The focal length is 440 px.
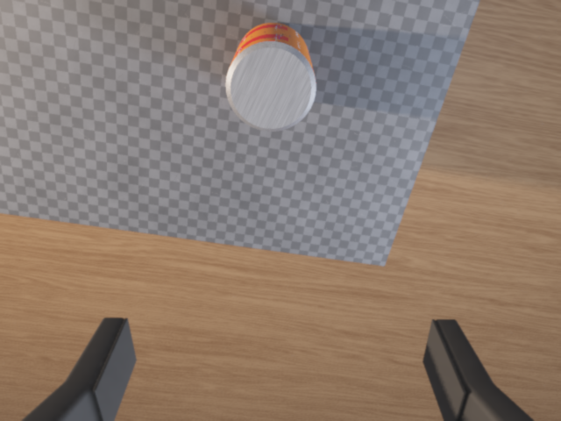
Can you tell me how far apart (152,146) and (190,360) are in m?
1.699

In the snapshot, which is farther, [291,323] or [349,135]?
[291,323]

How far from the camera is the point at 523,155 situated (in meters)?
1.498

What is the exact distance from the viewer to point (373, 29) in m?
0.440

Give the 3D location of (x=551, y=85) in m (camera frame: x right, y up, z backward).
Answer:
(0.842, 0.388, -1.379)

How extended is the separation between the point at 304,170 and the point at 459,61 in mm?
1052

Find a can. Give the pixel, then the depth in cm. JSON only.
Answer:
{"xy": [271, 78], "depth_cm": 35.6}

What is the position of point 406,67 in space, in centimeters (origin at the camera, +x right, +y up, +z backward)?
(13.0, 14.8, -45.9)

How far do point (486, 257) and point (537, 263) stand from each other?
0.210 metres

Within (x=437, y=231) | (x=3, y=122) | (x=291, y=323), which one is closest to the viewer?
(x=3, y=122)

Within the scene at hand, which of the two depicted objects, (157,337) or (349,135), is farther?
(157,337)

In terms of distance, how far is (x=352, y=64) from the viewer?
45.7 cm

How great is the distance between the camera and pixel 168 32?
44.2 centimetres

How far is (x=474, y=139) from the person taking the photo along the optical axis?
4.821ft

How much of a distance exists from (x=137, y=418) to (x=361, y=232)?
6.924ft

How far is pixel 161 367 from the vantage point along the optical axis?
6.668 ft

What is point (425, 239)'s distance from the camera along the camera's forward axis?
1672 millimetres

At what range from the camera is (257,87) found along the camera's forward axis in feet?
1.180
